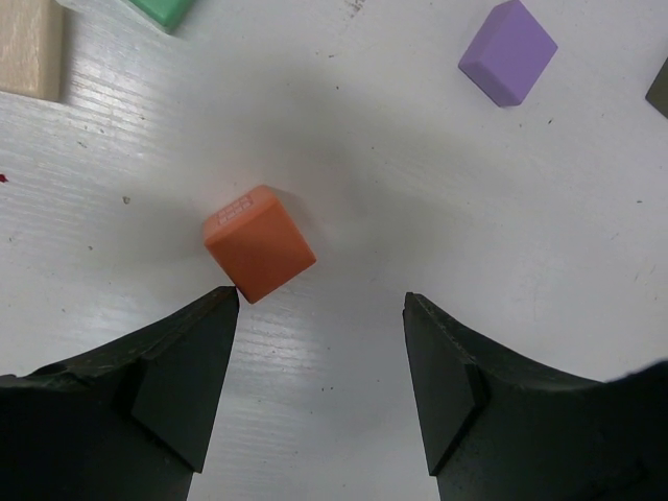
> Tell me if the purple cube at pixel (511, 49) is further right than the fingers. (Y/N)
Y
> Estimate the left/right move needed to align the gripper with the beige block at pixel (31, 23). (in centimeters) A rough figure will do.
left by 8 cm
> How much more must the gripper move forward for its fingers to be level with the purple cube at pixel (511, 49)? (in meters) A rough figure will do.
0.09 m
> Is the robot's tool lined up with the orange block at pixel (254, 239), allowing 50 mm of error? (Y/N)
Y
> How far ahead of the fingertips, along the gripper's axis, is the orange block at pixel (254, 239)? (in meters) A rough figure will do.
0.01 m
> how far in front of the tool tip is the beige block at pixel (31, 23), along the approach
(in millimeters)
44 mm
